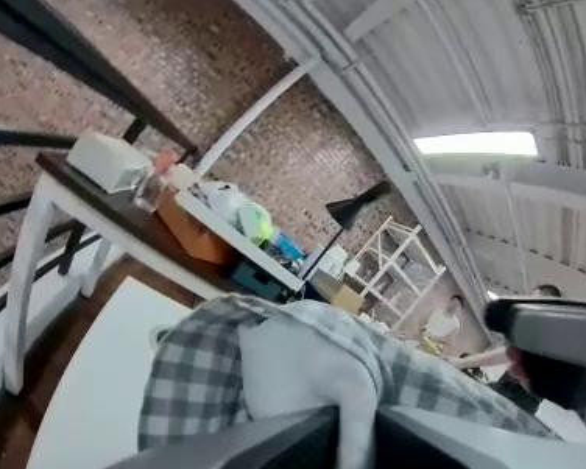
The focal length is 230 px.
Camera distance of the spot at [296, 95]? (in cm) 265.3 cm
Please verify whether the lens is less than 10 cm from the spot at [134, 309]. nope
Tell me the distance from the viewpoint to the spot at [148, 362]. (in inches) 8.1 in
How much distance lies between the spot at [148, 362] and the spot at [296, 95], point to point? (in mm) 2983 mm
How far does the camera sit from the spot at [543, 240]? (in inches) 80.1 in
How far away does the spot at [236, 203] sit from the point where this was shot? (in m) 0.662 m
